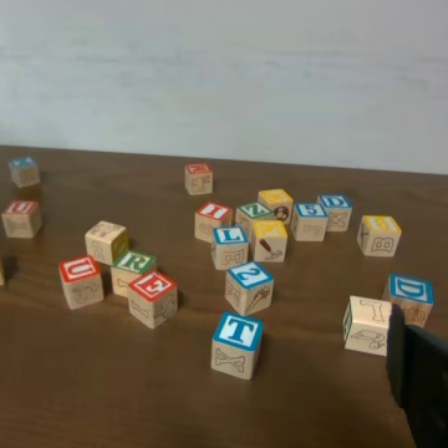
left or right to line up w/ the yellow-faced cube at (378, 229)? right
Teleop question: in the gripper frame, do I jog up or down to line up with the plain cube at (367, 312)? down
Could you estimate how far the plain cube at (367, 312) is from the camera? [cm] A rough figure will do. 30 centimeters
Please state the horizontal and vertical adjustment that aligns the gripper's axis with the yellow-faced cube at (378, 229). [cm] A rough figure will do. right by 19 centimeters and down by 10 centimeters
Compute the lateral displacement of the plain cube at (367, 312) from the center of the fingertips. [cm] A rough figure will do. right by 14 centimeters
